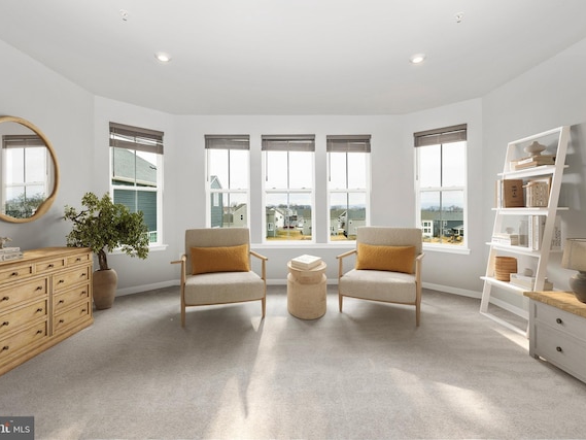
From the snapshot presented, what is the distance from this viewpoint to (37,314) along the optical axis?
2.30 m

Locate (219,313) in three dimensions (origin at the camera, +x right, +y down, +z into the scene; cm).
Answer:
(-86, 110, 316)

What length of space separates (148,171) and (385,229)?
356 cm

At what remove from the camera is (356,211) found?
4483 mm

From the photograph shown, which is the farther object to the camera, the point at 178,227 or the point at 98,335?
the point at 178,227

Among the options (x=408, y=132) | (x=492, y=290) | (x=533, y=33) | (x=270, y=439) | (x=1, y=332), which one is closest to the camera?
(x=270, y=439)

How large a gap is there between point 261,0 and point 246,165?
259 centimetres

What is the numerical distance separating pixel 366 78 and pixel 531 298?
8.89 ft

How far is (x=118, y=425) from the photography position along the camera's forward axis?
1499 millimetres

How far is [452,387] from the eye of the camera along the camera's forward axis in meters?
1.81

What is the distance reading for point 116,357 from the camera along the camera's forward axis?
2.23 metres

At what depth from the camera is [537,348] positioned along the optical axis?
216 cm

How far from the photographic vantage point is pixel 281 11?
210 cm

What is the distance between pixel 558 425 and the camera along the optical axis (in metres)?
1.50

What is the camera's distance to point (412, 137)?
422 centimetres

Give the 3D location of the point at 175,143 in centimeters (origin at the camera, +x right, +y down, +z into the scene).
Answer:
(-188, -122, 432)

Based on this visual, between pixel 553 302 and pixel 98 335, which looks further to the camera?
pixel 98 335

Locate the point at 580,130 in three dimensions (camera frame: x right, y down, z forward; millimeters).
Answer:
(2647, -826, 2495)

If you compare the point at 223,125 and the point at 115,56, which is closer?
the point at 115,56

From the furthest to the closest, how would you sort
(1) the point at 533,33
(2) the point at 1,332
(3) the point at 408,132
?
(3) the point at 408,132
(1) the point at 533,33
(2) the point at 1,332

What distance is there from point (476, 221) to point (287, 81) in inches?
123

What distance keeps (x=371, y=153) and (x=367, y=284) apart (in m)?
2.37

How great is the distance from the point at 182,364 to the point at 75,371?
2.53ft
